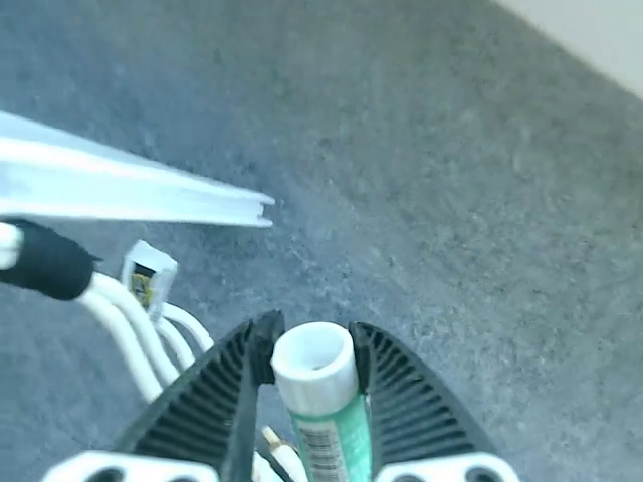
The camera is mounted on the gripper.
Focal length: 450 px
- Out of pixel column 436, row 106 and pixel column 257, row 447, which is closer in?
= pixel column 257, row 447
- What's the distance from my viewpoint to pixel column 438, row 413 in centimeters? Roughly is fine.
= 9
- Tell me if pixel column 379, row 181 is nearer to the camera than 83 centimetres. Yes or no?
= Yes
- Is it the case that pixel column 240, row 460 is closer to the camera than pixel column 578, row 186? Yes or no?
= Yes
- how far away is pixel column 488, row 212 from the camera in this shot
(in centimeters) Roughly is fine.
= 34
- Roughly how far is pixel column 578, row 186 from pixel column 488, row 212 in the actual scene in centimeters? Roughly is fine.
= 8
